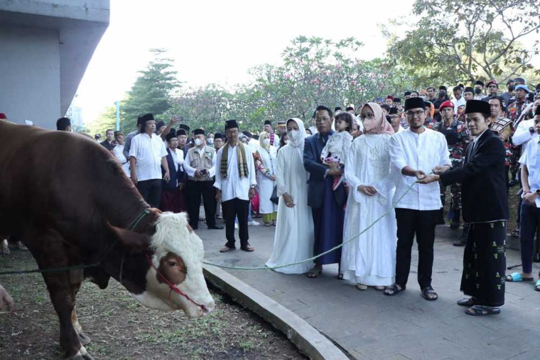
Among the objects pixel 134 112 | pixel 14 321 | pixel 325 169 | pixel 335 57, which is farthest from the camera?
pixel 134 112

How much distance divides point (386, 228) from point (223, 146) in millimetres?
3746

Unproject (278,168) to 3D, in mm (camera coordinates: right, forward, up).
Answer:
(120, 6668, 159)

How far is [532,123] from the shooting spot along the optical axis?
7.38m

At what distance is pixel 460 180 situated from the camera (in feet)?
15.2

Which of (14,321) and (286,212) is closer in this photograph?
(14,321)

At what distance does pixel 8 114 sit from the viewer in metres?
8.51

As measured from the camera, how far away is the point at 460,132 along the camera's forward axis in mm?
8469

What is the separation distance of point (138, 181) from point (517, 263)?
6385mm

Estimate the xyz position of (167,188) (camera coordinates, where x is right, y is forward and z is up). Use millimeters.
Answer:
(-2224, 10023, -193)

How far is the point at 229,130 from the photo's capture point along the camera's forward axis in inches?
317

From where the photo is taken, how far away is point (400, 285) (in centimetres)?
541

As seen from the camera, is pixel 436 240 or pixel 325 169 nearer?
pixel 325 169

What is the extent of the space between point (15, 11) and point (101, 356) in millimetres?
5977

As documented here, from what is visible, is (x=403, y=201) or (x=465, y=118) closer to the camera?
(x=403, y=201)

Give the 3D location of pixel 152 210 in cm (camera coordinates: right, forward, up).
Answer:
(-87, 341, -22)

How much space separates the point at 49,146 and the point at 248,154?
4677 mm

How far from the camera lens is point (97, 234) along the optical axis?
356 cm

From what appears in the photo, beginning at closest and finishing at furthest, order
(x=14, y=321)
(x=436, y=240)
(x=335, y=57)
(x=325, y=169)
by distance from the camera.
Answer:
1. (x=14, y=321)
2. (x=325, y=169)
3. (x=436, y=240)
4. (x=335, y=57)

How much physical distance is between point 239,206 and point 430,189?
145 inches

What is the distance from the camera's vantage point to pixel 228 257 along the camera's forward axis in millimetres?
7387

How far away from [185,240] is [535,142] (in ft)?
15.4

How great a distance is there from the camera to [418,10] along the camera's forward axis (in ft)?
44.5
